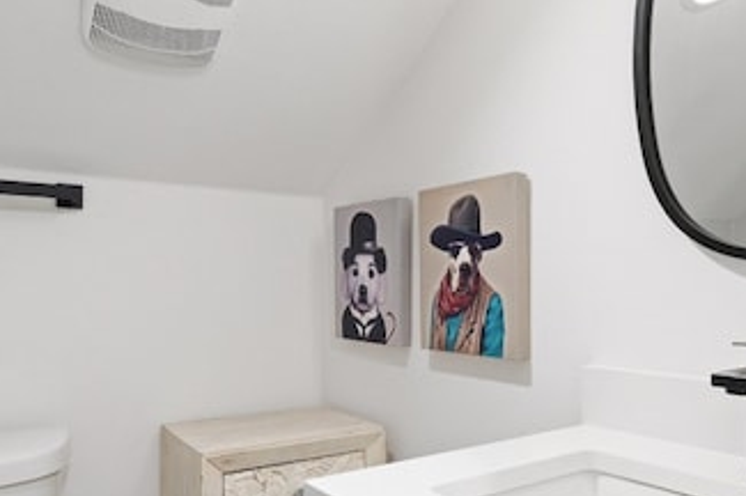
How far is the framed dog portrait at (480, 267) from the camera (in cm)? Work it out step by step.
Edges: (474, 180), (473, 356)
True size ≈ 34.1 cm
Apparent size = √((474 - 473)² + (356 - 180)²) = 176 px
Focal length ≈ 620 px
Depth = focal length · true size / apparent size = 620 · 34.1 / 176 = 120.1 cm
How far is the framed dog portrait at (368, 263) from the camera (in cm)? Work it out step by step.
Edges: (375, 200), (375, 344)
True size ≈ 34.2 cm
Apparent size = 344 - 200 = 144 px
Depth = focal length · true size / apparent size = 620 · 34.2 / 144 = 147.2 cm
